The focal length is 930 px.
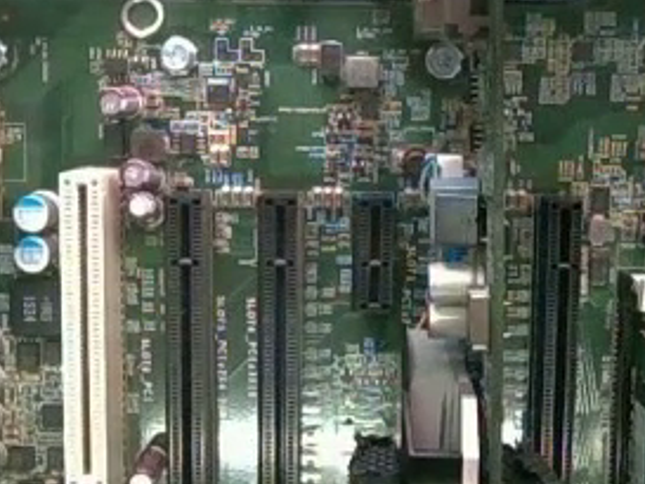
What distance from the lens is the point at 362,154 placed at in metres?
0.207

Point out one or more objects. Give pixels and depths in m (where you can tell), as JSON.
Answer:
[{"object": "gpu", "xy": [450, 317]}, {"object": "green motherboard", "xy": [287, 79], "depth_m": 0.205}]

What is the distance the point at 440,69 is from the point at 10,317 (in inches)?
4.34

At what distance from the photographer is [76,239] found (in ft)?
0.661

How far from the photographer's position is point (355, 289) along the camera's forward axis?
21.1 cm

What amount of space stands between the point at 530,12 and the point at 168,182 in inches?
3.48

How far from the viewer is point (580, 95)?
202 millimetres

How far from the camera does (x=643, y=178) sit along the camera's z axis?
20.4 centimetres

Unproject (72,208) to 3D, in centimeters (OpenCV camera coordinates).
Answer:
(-5.2, -0.7, 20.0)

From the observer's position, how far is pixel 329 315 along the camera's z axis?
0.698 feet

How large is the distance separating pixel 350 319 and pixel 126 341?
5.1 cm

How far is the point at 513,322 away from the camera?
0.209 meters

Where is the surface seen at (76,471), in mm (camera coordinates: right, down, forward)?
(-53, 49, 208)

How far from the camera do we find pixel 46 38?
8.13 inches

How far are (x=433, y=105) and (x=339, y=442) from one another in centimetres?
8.0
